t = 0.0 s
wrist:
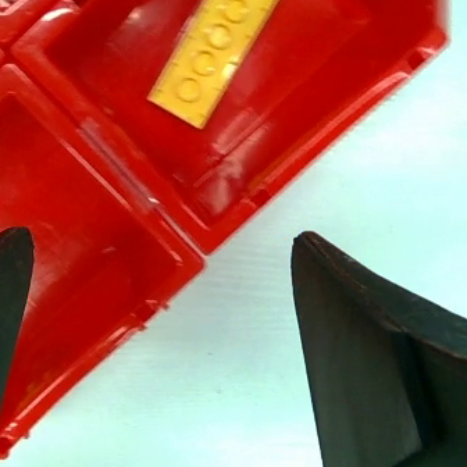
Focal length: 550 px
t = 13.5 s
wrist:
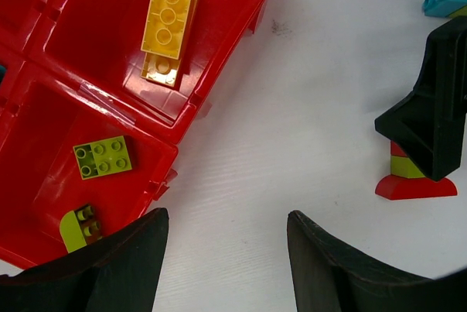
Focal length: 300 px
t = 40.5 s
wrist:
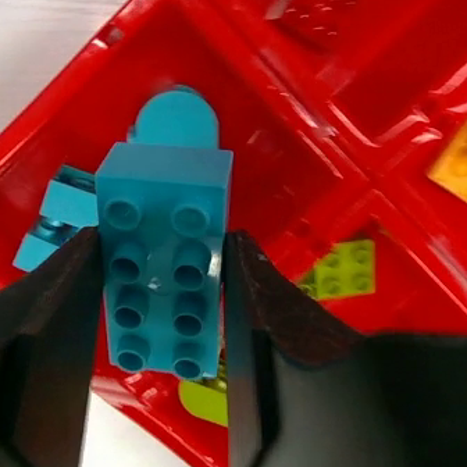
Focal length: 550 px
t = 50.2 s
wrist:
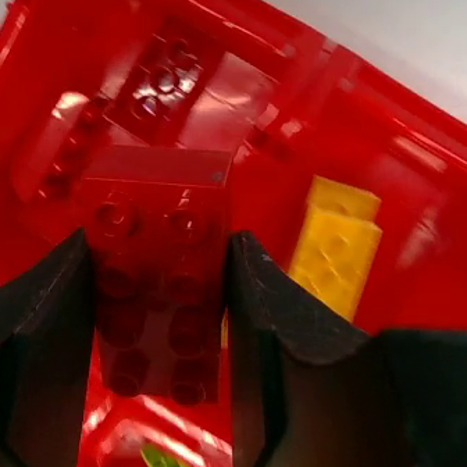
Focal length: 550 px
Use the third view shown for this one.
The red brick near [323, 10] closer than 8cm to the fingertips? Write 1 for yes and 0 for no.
0
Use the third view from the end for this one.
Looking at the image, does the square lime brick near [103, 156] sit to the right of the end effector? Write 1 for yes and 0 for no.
0
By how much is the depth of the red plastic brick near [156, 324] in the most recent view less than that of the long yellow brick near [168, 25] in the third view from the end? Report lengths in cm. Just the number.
11.2
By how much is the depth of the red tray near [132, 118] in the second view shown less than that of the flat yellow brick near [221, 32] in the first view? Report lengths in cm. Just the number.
7.0
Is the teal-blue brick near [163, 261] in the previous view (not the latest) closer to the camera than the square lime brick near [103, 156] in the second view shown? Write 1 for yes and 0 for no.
1
